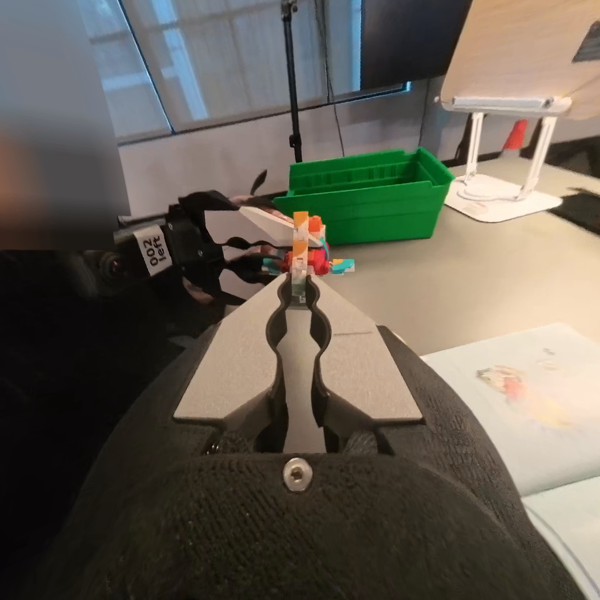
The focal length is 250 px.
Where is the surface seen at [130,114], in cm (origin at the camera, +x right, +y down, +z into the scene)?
(-156.5, -171.5, 232.4)

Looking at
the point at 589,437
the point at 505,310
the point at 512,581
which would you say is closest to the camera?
the point at 512,581

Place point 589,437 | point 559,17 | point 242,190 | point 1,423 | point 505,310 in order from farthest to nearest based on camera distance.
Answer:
point 242,190 > point 559,17 > point 505,310 > point 589,437 > point 1,423

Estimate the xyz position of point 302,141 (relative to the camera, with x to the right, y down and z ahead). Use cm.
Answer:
(2.4, -159.6, 253.8)

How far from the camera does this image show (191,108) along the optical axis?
233.8cm

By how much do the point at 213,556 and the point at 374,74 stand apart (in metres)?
1.603

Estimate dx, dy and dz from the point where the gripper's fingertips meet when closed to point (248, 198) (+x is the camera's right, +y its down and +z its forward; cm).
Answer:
(-4.4, -7.3, 6.2)

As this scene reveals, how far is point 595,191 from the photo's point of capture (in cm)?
48.4

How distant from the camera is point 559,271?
0.341 m

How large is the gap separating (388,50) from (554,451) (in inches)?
60.66

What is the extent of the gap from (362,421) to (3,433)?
220 mm

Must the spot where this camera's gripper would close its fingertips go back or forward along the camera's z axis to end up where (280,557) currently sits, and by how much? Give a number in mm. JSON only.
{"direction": "back", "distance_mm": 113}

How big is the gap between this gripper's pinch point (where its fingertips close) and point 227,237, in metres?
0.073

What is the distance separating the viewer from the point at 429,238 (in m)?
0.449

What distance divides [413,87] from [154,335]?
3.133 metres

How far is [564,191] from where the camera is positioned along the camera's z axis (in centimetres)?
50.3

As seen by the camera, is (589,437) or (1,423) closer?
(1,423)

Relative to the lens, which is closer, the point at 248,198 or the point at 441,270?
the point at 248,198

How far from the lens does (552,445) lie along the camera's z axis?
192mm

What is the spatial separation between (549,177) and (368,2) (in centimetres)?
107.7

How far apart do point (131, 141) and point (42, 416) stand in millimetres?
3153

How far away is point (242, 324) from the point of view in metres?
0.097

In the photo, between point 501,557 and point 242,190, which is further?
point 242,190

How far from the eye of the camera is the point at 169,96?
2.272 m

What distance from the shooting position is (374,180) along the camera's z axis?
0.570 m

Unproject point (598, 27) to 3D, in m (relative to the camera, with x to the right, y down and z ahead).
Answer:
(0.382, -0.348, 0.322)

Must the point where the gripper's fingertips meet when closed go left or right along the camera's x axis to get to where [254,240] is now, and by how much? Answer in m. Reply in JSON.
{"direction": "left", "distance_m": 0.031}
